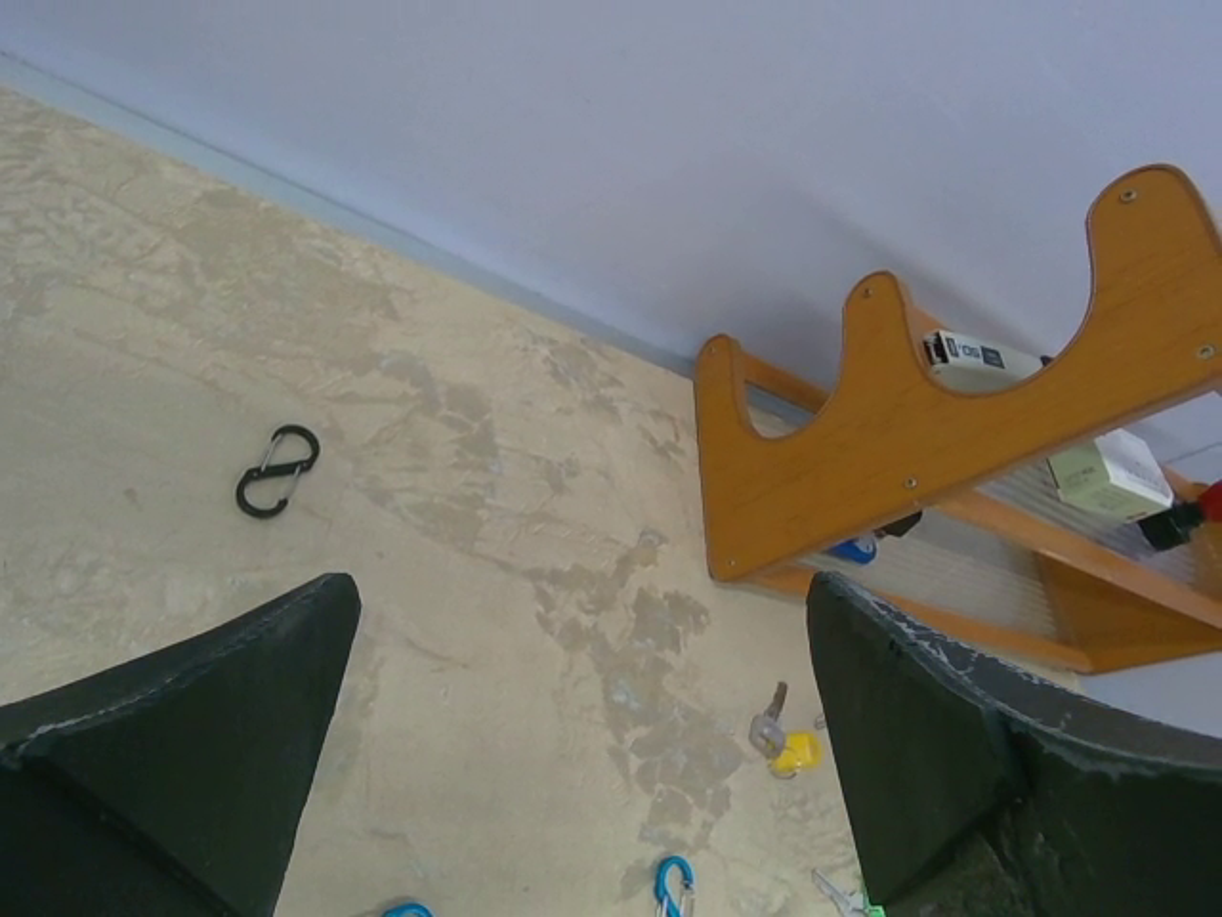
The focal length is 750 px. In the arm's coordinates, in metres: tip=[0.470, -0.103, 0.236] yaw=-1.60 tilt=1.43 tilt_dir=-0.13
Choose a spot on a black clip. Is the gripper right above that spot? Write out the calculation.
Black clip: pixel (302, 467)
Going straight down, the gripper lands at: (285, 766)
Error right in the picture ≈ -0.023 m, ignoring height (the point only appears right of the landing spot because of the viewpoint)
Error up in the picture ≈ 0.130 m
Picture right, in the arm's axes = (cos(yaw), sin(yaw)) = (cos(-1.60), sin(-1.60)) = (-0.029, -1.000)
Picture up, in the arm's axes = (-sin(yaw), cos(yaw)) = (1.000, -0.029)
Move = error right * picture right + error up * picture up = -0.023 * (-0.029, -1.000) + 0.130 * (1.000, -0.029) = (0.131, 0.019) m
Goal = tip + move = (0.470, -0.103) + (0.131, 0.019) = (0.601, -0.084) m
Distance to move = sqrt(0.131^2 + 0.019^2) = 0.132 m
Lined up (within 0.02 m)? 0.132 >= 0.02, so no
